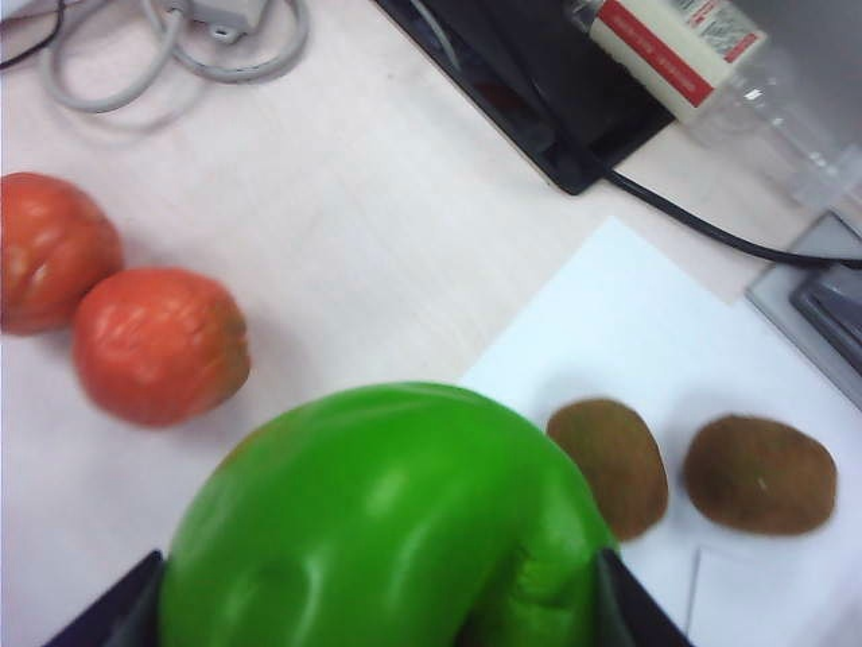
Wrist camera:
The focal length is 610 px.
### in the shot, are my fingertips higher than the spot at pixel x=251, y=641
Yes

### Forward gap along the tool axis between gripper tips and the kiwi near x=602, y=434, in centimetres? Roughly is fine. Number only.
16

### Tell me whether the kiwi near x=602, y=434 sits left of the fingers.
No

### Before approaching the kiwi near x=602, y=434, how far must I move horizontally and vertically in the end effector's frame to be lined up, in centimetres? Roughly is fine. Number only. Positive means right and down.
(8, 11)

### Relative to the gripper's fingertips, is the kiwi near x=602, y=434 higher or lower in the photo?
Higher

